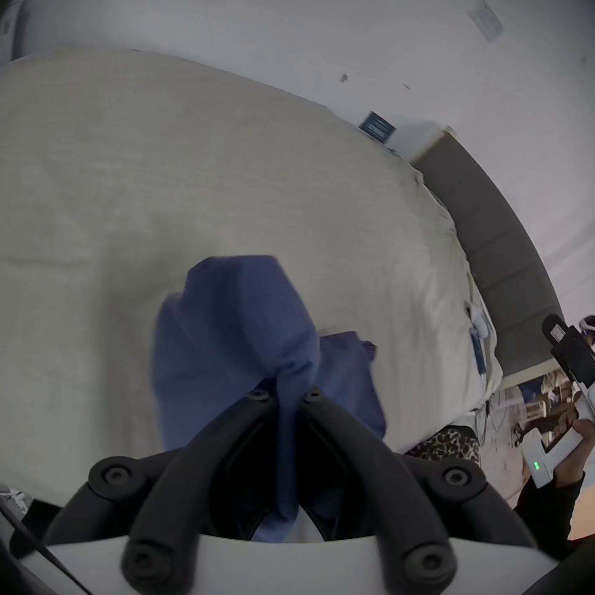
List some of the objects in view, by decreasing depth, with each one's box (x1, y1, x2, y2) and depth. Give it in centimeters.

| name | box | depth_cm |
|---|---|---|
| dark blue box | [359, 112, 396, 143] | 101.2 |
| leopard print fabric | [405, 426, 481, 466] | 36.1 |

